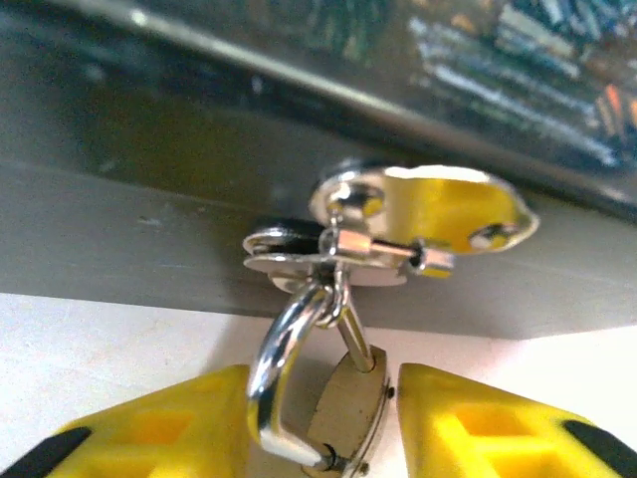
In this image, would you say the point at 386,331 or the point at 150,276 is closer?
the point at 150,276

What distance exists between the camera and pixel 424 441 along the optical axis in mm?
72

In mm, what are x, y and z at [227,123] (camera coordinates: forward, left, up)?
(29, 7, 9)

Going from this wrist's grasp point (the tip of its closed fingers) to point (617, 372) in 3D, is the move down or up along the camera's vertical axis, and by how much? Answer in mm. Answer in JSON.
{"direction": "down", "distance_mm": 23}

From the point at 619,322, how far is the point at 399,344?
0.059 metres

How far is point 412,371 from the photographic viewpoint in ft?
0.275

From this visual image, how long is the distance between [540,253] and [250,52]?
0.142 feet

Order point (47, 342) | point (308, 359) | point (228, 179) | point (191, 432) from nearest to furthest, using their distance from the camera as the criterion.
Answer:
point (228, 179)
point (191, 432)
point (47, 342)
point (308, 359)

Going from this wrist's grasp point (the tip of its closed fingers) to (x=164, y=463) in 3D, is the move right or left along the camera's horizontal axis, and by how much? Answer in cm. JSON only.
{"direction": "left", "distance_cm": 2.4}

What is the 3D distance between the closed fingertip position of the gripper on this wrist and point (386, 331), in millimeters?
35

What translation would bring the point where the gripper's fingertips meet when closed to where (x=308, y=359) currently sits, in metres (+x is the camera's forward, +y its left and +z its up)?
(0.015, 0.005, 0.001)

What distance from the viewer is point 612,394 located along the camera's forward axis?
6.29 inches

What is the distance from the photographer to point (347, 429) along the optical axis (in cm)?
9.0

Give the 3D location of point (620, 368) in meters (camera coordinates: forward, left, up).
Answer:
(0.168, -0.131, -0.057)

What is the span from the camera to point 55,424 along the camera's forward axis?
8.0cm

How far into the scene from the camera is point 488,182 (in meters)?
0.033

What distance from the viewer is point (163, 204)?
0.042m

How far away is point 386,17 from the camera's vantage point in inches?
1.25

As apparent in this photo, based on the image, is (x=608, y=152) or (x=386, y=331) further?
(x=386, y=331)

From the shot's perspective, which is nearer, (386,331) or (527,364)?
(386,331)

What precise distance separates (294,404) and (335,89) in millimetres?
93

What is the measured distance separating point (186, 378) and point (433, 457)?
58 mm

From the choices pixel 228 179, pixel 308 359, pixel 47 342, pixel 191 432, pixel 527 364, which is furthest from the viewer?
pixel 527 364

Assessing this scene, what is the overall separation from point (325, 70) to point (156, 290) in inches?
2.56

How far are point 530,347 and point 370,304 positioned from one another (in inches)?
3.76

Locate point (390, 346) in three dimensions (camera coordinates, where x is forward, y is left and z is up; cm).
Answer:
(12.1, -2.2, -3.3)

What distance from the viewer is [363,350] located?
86mm
